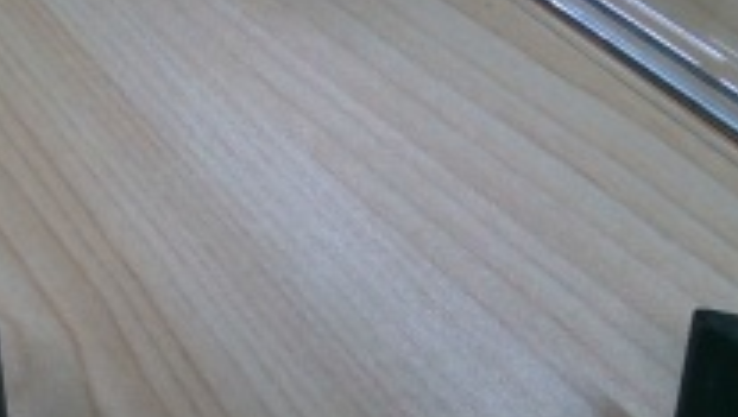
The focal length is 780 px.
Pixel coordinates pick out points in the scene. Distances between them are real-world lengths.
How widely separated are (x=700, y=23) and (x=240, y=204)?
0.294 feet

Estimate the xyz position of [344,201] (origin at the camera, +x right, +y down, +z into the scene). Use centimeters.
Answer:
(-0.4, -0.1, 12.1)

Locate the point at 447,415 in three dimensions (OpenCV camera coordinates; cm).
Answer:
(1.0, 2.8, 10.3)

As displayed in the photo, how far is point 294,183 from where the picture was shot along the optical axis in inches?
4.79

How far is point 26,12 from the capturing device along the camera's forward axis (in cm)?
13.7

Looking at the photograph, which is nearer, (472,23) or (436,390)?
(436,390)

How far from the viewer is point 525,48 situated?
0.14 meters

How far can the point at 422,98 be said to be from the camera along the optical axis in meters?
0.13

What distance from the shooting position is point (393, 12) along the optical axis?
145 mm

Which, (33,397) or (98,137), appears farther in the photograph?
(98,137)

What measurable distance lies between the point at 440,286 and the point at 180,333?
0.04 meters

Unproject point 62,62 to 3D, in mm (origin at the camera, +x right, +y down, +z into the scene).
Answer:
(-53, -25, 131)

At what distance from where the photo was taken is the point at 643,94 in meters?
0.14

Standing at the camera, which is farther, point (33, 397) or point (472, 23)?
point (472, 23)

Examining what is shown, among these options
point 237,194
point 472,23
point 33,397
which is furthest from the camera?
point 472,23

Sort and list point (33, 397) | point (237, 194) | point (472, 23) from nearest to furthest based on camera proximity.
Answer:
point (33, 397) → point (237, 194) → point (472, 23)

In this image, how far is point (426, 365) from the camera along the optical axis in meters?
0.11

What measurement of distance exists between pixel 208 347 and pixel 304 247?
0.84 inches

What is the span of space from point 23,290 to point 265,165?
42mm

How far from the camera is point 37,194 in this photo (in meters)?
0.12

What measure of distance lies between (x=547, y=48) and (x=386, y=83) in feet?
0.10

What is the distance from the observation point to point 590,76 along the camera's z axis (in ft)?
0.46
